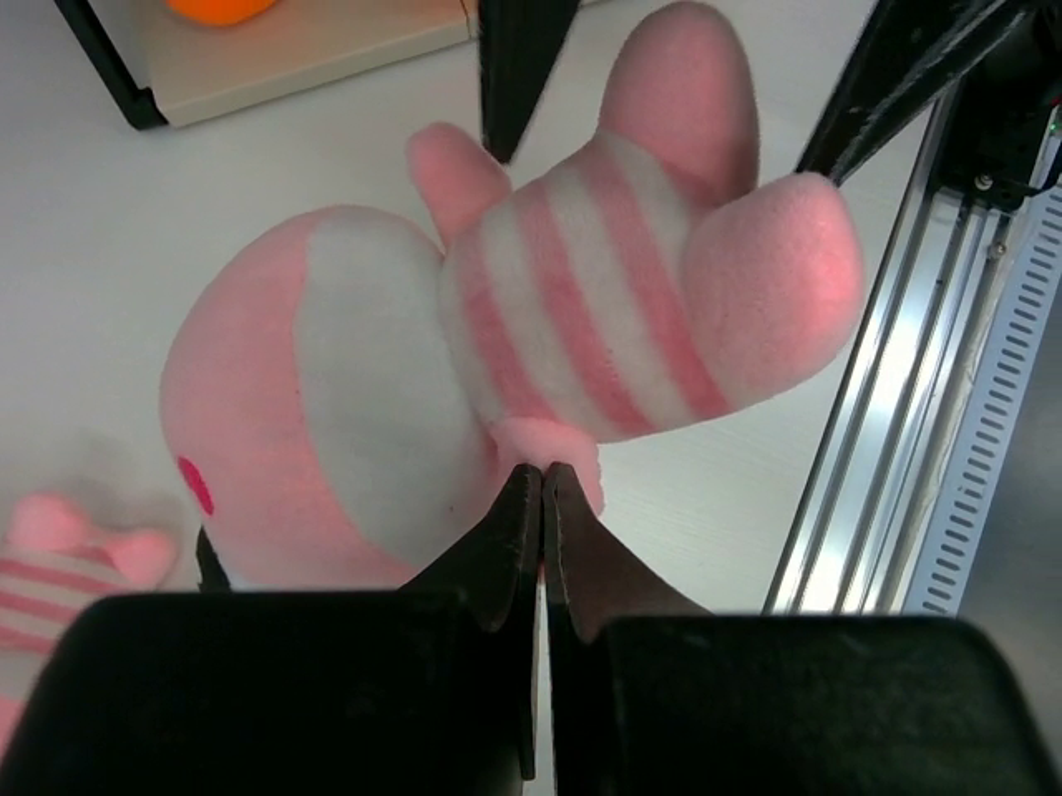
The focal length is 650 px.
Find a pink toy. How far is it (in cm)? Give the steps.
Position in the image: (362, 377)
Edge pixels: (203, 512), (757, 165)
Span in the image = √((757 − 203)² + (512 − 165)²) = 654 px
Actual span ≈ 15.6 cm
Depth = focal length × actual span / span in the image = 650 × 15.6 / 654 = 15.5 cm
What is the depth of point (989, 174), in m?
0.486
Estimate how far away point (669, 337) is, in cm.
13.6
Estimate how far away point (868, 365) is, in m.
0.481
